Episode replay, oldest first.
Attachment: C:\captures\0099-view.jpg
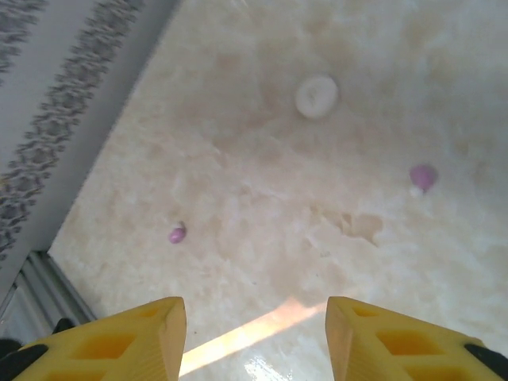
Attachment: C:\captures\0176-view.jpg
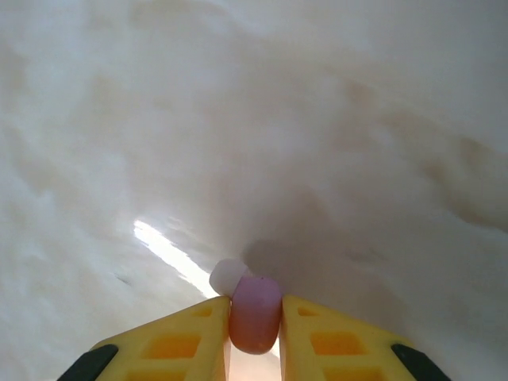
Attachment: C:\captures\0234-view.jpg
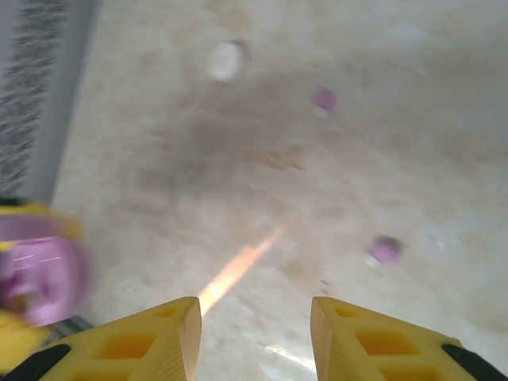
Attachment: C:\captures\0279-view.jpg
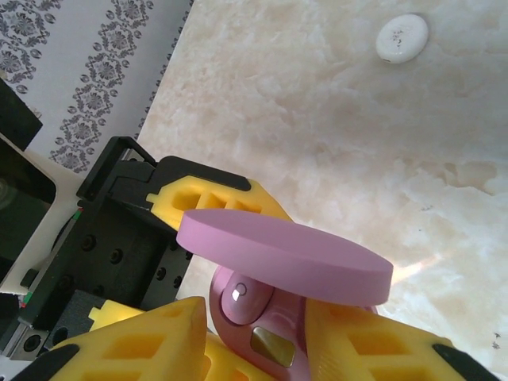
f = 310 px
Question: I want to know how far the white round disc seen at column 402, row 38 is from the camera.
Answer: 31.1 centimetres

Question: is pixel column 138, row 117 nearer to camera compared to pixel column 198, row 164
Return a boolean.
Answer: false

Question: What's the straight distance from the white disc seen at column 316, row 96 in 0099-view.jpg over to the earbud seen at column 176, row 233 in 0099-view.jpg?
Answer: 24.3 centimetres

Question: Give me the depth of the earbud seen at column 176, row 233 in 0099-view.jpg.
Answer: 40.9 centimetres

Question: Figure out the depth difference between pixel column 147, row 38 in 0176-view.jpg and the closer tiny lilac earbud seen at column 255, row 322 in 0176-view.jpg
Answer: 2.3 centimetres

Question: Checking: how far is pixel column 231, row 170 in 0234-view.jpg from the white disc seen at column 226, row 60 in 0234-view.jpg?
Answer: 13.6 centimetres

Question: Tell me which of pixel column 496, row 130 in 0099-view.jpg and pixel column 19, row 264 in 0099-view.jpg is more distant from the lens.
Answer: pixel column 19, row 264 in 0099-view.jpg

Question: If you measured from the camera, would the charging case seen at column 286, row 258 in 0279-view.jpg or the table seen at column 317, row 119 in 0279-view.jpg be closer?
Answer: the charging case

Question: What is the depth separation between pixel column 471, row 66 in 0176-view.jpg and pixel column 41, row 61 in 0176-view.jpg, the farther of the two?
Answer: 2.9 centimetres

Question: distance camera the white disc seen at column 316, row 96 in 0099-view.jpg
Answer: 34.5 centimetres

